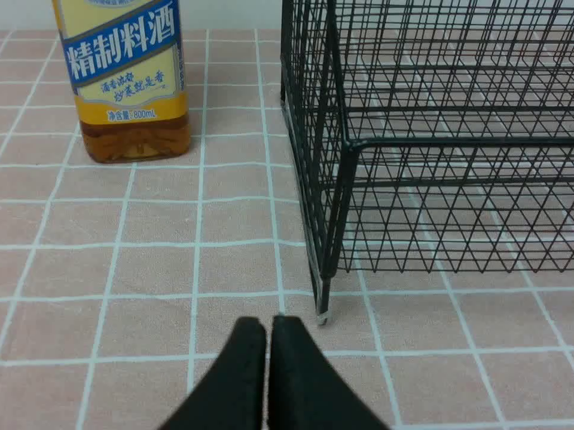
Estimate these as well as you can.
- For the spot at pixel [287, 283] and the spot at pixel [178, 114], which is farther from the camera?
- the spot at pixel [178, 114]
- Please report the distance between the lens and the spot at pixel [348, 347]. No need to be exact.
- around 28 cm
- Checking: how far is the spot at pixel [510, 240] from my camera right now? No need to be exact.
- around 35 cm
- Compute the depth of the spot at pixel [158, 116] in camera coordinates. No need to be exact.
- around 38 cm
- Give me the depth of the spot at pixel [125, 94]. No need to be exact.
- around 36 cm
